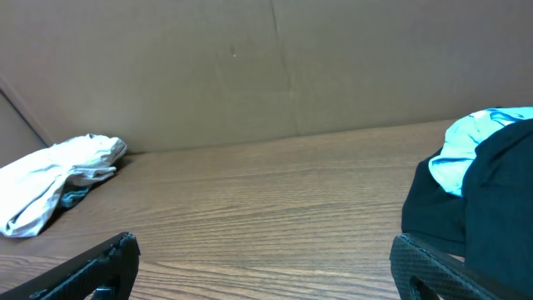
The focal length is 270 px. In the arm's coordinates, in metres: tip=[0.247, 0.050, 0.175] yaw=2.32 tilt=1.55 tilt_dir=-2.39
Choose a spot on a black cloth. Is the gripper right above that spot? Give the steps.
Black cloth: pixel (491, 192)
Where the gripper would land: below the picture
Gap right in the picture: about 0.233 m
Gap up in the picture: about 0.192 m
Picture right, in the arm's axes = (cos(yaw), sin(yaw)) = (cos(2.32), sin(2.32)) = (-0.681, 0.732)
Picture up, in the arm's axes = (-sin(yaw), cos(yaw)) = (-0.732, -0.681)
Move = gap right * picture right + gap up * picture up = 0.233 * (-0.681, 0.732) + 0.192 * (-0.732, -0.681) = (-0.299, 0.040) m
New position = tip + move = (0.247, 0.050) + (-0.299, 0.040) = (-0.052, 0.090) m
Distance to move = sqrt((-0.299)^2 + 0.040^2) = 0.302 m
Lined up (within 0.02 m)? 0.302 >= 0.02, so no
